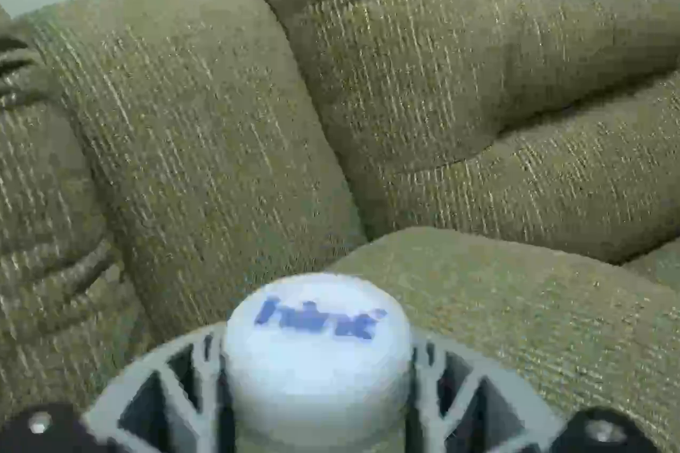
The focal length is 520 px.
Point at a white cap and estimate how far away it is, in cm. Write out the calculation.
Pixel: (316, 345)
Opposite edges: (226, 368), (409, 368)
Size in pixels = 409 - 226 = 183 px
True size ≈ 3.6 cm
Depth = focal length · true size / size in pixels = 520 · 3.6 / 183 = 10.2 cm
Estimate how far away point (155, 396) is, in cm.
9.4
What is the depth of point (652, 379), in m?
0.295
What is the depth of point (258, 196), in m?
0.553
